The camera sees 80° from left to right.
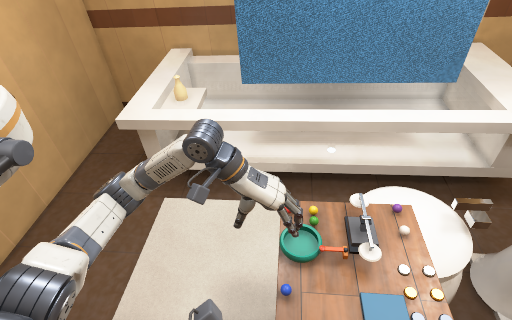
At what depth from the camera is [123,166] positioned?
7.874 ft

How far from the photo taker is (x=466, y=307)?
1465 millimetres

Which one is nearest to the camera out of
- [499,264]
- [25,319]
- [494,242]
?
[25,319]

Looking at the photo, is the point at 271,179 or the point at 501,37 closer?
the point at 271,179

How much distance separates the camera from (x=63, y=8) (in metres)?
2.234

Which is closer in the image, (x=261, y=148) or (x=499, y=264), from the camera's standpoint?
(x=499, y=264)

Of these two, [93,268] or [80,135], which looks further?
[80,135]

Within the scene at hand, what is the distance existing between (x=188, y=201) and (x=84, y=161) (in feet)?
3.473

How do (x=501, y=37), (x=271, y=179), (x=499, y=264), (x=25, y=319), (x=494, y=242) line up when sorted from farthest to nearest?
1. (x=501, y=37)
2. (x=494, y=242)
3. (x=499, y=264)
4. (x=271, y=179)
5. (x=25, y=319)

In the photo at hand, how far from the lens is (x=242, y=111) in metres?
1.783

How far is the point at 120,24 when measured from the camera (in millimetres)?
2527

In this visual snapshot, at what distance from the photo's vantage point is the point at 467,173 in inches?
74.84

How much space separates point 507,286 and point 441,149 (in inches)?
35.28

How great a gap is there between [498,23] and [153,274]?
2.908 metres

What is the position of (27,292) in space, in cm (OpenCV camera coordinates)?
(-28.1, 16.3, 37.7)

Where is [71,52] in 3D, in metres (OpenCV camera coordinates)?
(-1.400, -0.816, 2.324)

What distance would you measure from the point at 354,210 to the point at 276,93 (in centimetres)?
179.7

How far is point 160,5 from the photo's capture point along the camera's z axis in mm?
2400

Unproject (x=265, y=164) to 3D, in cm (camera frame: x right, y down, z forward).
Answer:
(6.3, 3.0, 201.7)

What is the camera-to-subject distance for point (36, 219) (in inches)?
80.13

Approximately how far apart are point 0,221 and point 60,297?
6.135 feet

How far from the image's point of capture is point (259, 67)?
1.749 m

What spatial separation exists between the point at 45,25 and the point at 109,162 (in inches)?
40.74
